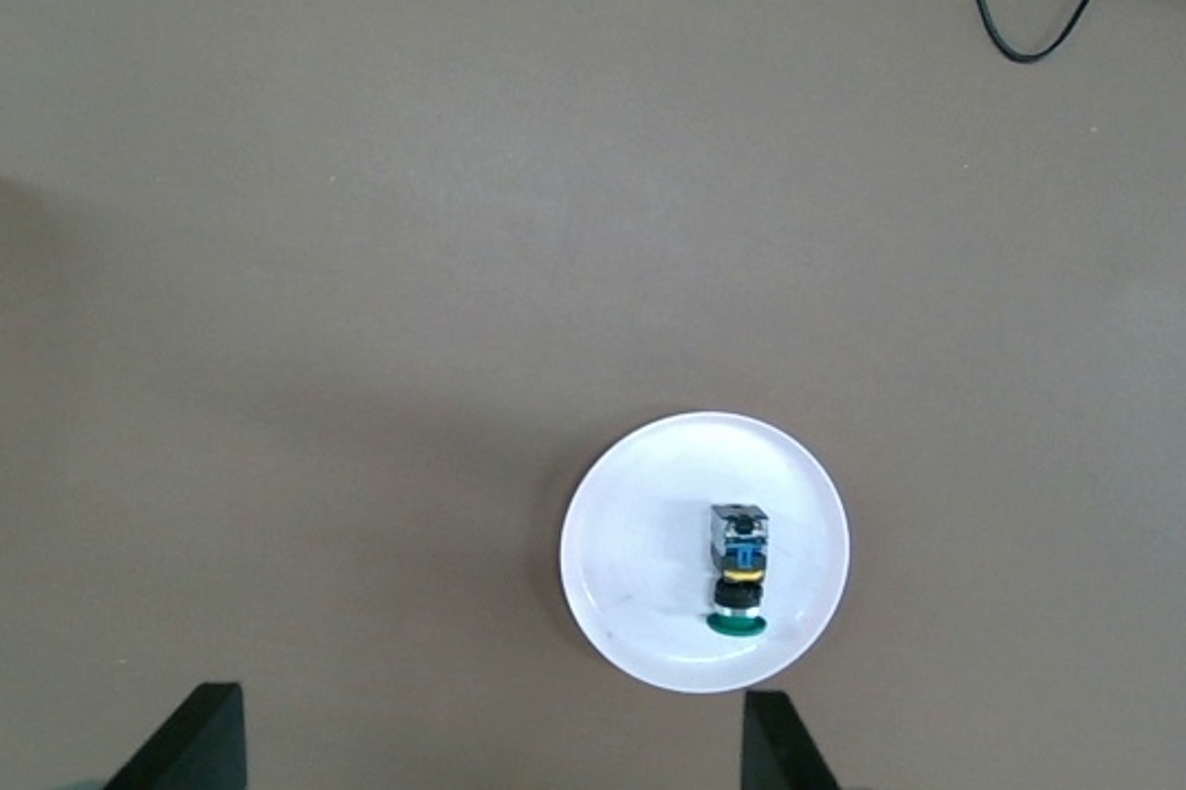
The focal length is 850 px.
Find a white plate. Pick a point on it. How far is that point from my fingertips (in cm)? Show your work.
Where the fingertips would meet: pixel (501, 709), depth ≈ 16.4 cm
White plate: pixel (637, 573), depth ≈ 55.8 cm
Forward = object depth − fingertip depth = 55.8 − 16.4 = 39.4 cm
Right of the fingertips ≈ 6.3 cm
Down from the fingertips ≈ 5.4 cm
Total distance = √(forward² + right² + down²) = √(39.4² + 6.3² + 5.4²) = 40.3 cm
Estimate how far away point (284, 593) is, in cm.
56.3
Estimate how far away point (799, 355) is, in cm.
54.8
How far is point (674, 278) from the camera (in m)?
0.542
